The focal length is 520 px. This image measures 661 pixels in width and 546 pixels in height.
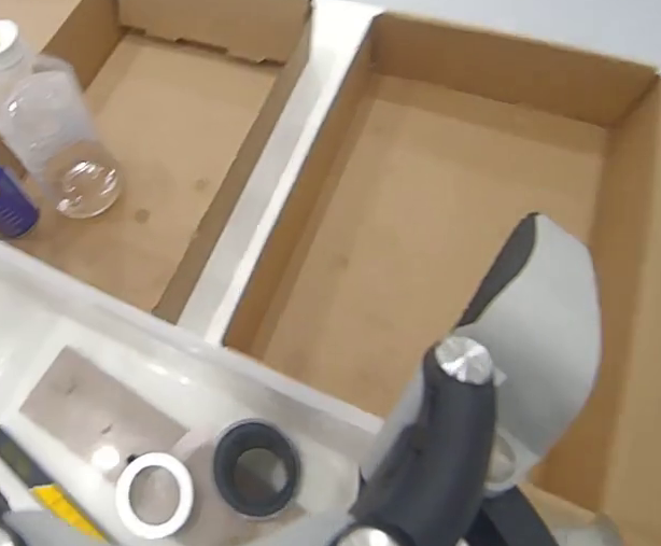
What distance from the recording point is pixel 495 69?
455 millimetres

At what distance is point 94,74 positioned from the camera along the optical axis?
0.47 metres

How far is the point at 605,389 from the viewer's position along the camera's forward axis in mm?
342

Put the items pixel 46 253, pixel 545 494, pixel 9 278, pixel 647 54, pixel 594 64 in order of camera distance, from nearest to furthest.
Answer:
pixel 545 494, pixel 9 278, pixel 46 253, pixel 594 64, pixel 647 54

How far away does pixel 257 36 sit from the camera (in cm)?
46.3

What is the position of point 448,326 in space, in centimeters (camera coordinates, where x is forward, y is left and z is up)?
(39.9, -8.0, -3.7)

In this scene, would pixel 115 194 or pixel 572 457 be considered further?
pixel 115 194

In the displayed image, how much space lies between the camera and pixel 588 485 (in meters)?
0.32

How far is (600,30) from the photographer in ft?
5.44

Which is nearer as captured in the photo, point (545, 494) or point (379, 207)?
point (545, 494)

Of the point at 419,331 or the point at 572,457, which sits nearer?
the point at 572,457

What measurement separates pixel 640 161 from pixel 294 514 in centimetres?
33.6

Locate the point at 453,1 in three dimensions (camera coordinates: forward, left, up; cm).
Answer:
(169.9, -39.6, 86.0)

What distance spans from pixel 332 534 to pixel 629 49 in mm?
1898

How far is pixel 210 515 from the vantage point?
0.34m

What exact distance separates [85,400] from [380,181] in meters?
0.29

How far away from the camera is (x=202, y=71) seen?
48.1 cm

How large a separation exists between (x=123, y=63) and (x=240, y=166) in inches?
8.27

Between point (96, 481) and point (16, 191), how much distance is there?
229 millimetres

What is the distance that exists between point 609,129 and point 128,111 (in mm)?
415

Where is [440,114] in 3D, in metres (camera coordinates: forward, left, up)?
(0.473, -0.095, 0.137)

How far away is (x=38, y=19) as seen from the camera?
1.426ft

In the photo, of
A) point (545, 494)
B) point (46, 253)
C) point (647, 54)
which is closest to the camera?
point (545, 494)
